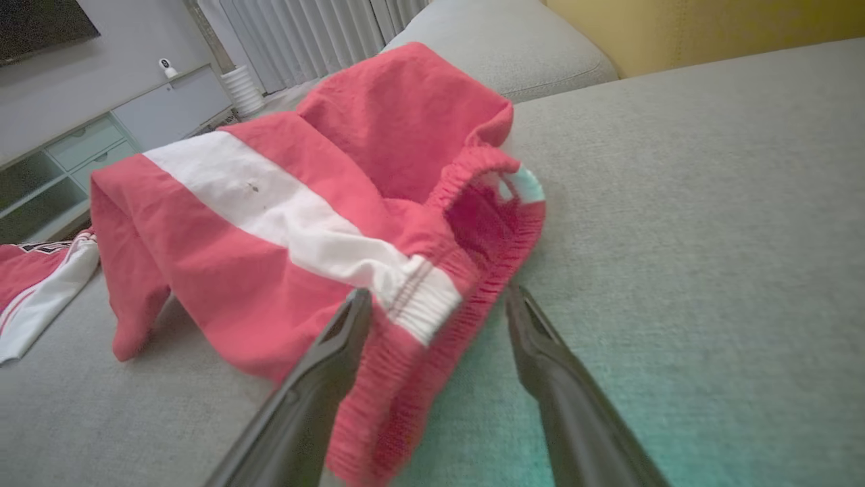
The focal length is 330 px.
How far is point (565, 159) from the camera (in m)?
0.21
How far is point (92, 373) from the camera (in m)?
0.21
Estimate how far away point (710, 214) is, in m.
0.15
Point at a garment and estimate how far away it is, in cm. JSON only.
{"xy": [359, 191], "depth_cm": 14.8}
